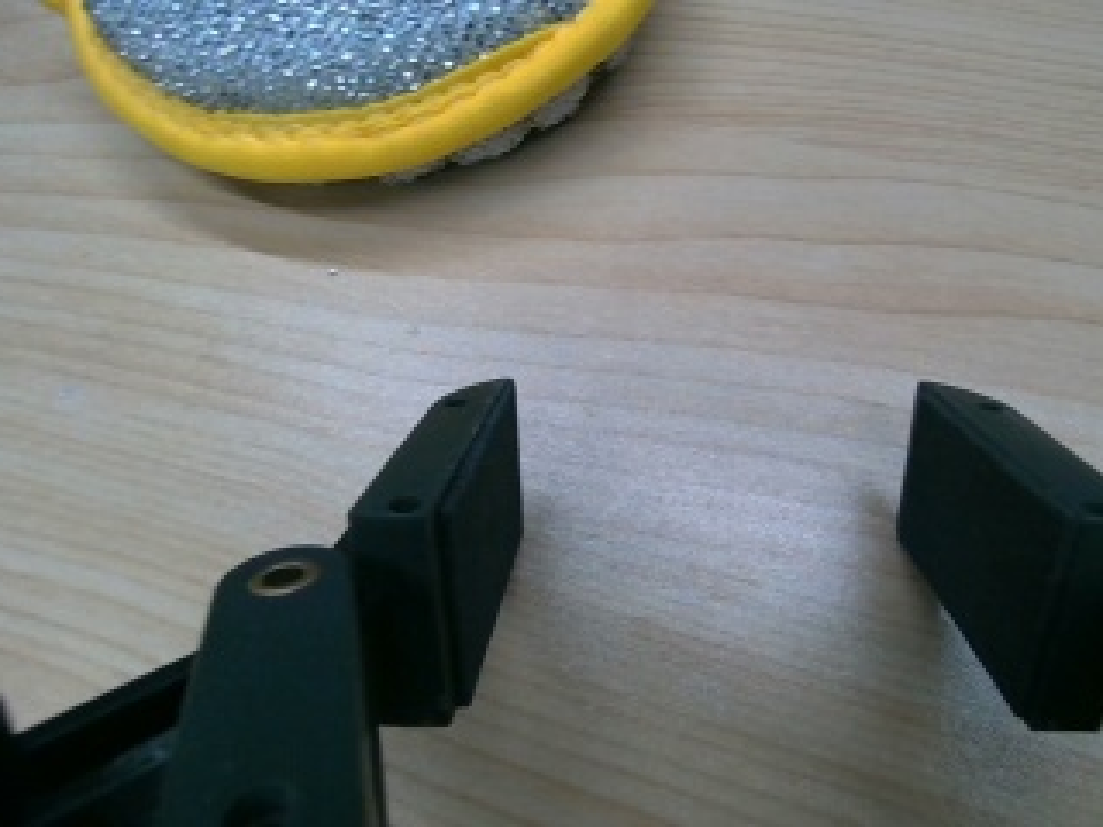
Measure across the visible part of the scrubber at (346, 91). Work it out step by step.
Physical size: about 8.6 cm
Opposite edges: (98, 91), (584, 91)
Size in the image = 584 - 98 = 486 px
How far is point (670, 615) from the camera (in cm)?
10.4
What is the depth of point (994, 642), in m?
0.08
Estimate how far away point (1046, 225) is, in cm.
13.7
